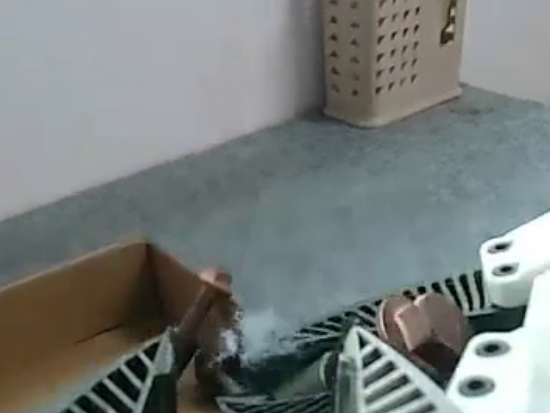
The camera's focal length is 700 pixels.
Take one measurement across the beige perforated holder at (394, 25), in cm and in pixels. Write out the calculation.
Actual span ≈ 16.1 cm
Opposite edges: (324, 31), (463, 25)
Apparent span = √((463 - 324)² + (31 - 25)²) = 139 px
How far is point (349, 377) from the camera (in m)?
0.11
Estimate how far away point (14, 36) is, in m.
0.59
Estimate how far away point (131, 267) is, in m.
0.46
